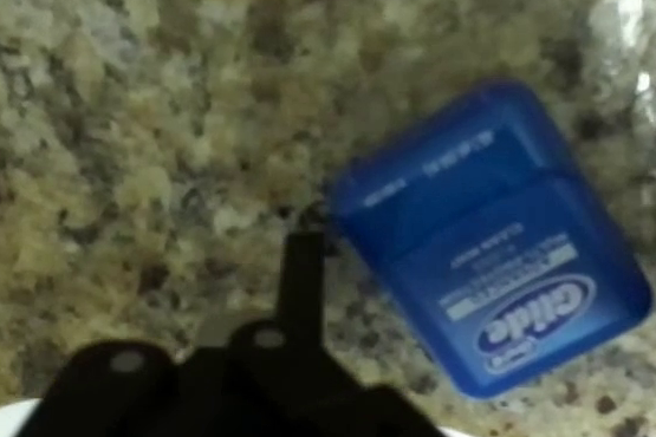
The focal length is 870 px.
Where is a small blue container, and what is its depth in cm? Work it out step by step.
Location: (468, 212)
Edges: (416, 127), (563, 361)
Span in the image = √((563 − 416)² + (361 − 127)²) = 276 px
Real span ≈ 4.9 cm
Depth = focal length × real span / span in the image = 870 × 4.9 / 276 = 15.4 cm
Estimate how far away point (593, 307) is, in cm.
14.7
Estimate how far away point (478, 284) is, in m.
0.148
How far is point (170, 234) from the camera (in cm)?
17.0
